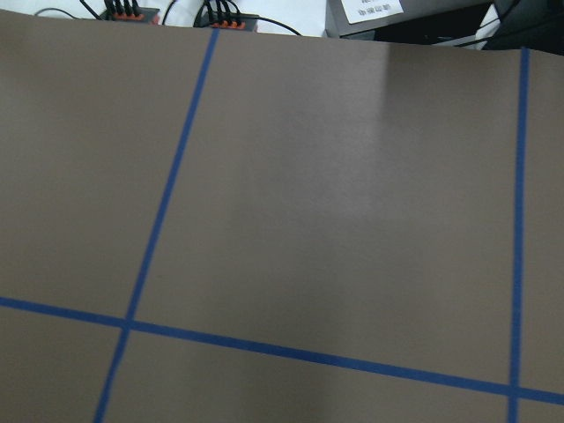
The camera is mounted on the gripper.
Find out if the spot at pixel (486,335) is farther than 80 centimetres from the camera no
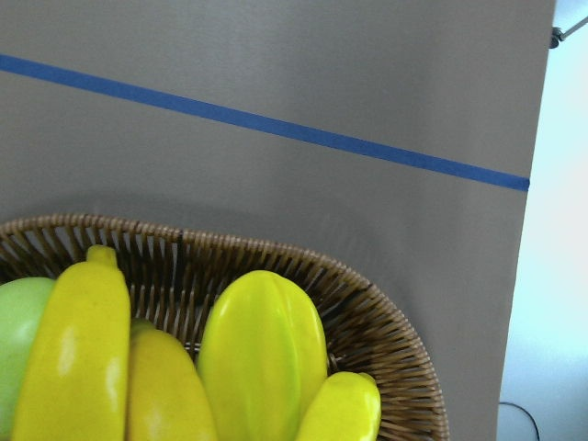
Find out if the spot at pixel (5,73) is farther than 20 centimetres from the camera yes
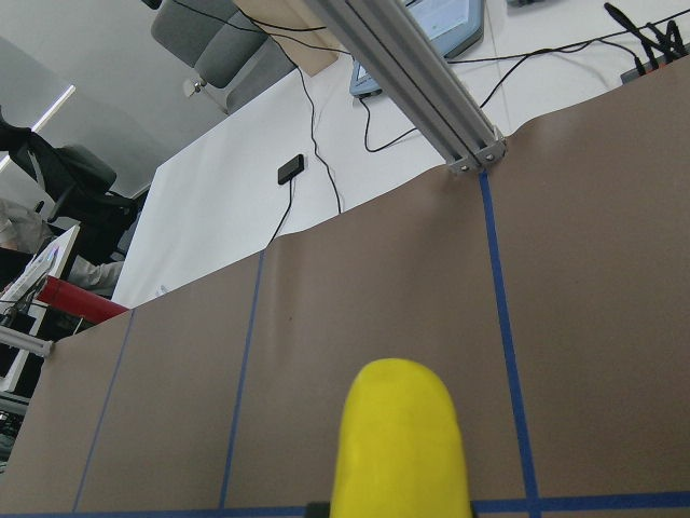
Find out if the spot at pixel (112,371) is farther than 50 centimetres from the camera yes
